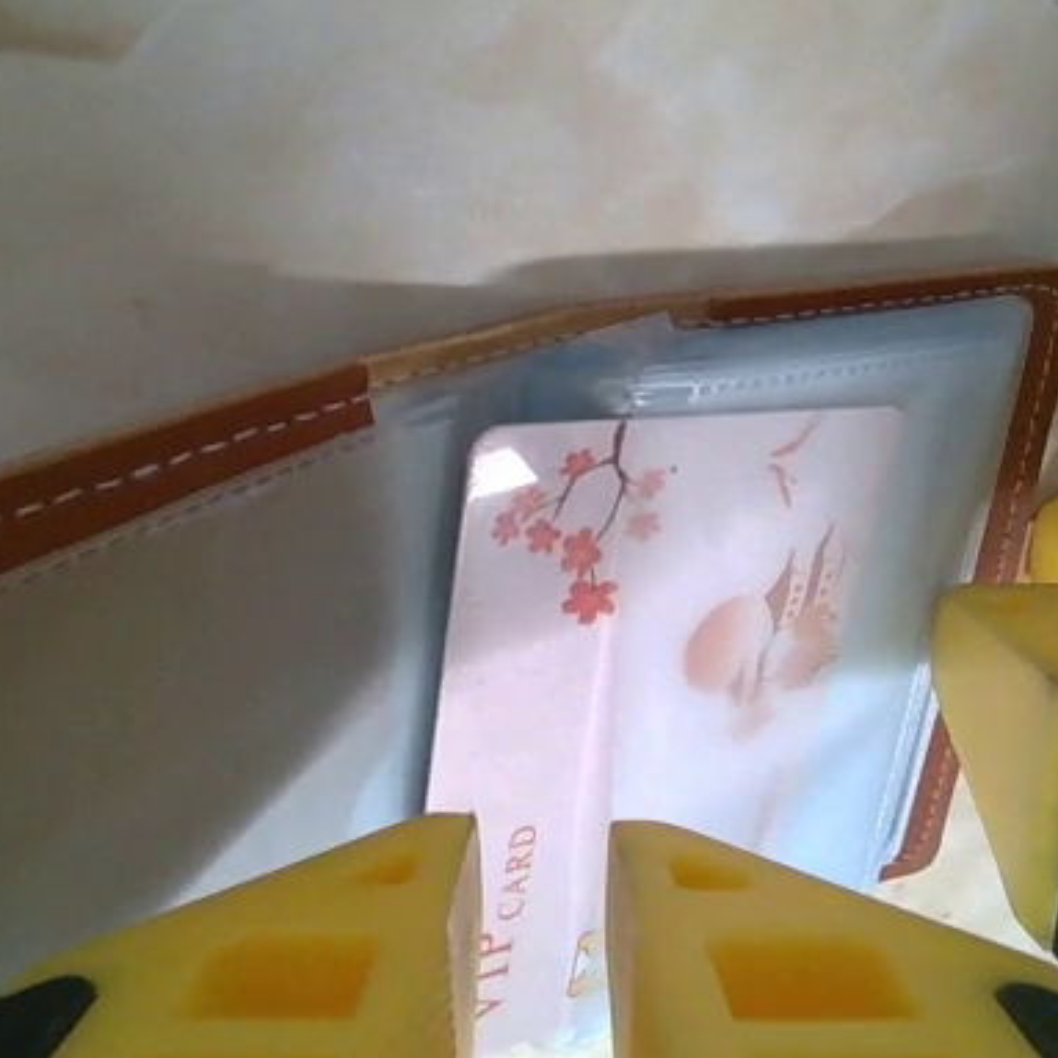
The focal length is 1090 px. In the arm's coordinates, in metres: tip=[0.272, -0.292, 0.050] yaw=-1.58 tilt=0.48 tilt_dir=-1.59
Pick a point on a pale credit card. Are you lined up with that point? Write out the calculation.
Pale credit card: pixel (667, 578)
Going straight down, the gripper lands at: (449, 728)
Offset right in the image: about 0.025 m
Offset up in the image: about 0.011 m
Image right, in the arm's axes = (cos(yaw), sin(yaw)) = (cos(-1.58), sin(-1.58)) = (-0.009, -1.000)
Image up, in the arm's axes = (-sin(yaw), cos(yaw)) = (1.000, -0.009)
Move = offset right * image right + offset up * image up = 0.025 * (-0.009, -1.000) + 0.011 * (1.000, -0.009) = (0.011, -0.025) m
Goal = tip + move = (0.272, -0.292) + (0.011, -0.025) = (0.283, -0.317) m
Distance to move = sqrt(0.011^2 + (-0.025)^2) = 0.027 m
Lined up (within 0.02 m)? 0.027 >= 0.02, so no
